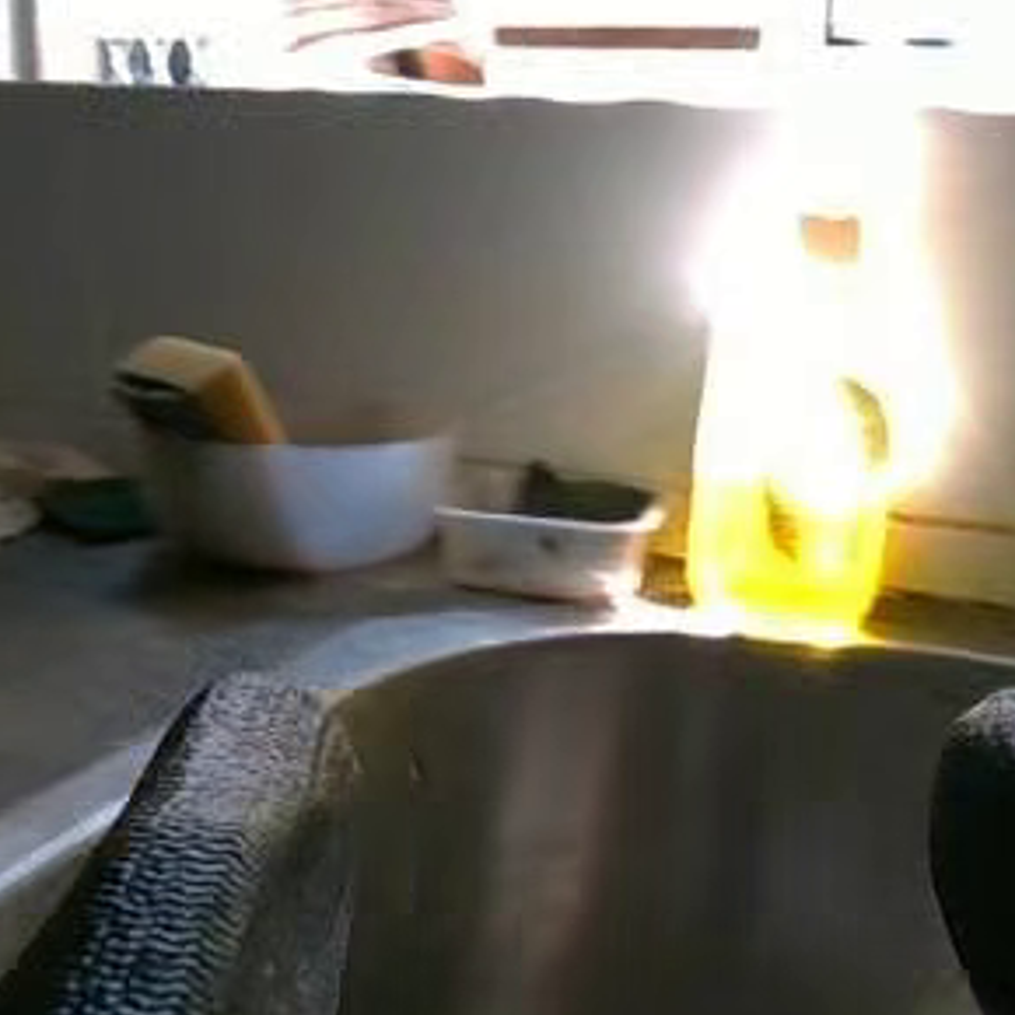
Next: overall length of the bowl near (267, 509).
I'd guess 113 millimetres.
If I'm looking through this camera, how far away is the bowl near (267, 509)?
544 millimetres from the camera.
